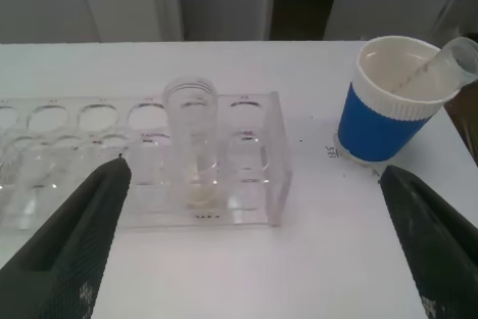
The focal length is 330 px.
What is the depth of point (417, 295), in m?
0.245
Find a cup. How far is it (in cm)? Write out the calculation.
Position in the image: (383, 118)
Opposite edges: (356, 64), (419, 128)
Size in pixels = sqrt((419 - 356)**2 + (128 - 64)**2) = 90 px
True size ~ 7.1 cm
Distance = focal length * true size / size in pixels = 330 * 7.1 / 90 = 26.0 cm
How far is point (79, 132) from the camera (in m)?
0.236
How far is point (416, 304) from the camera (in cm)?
24.2
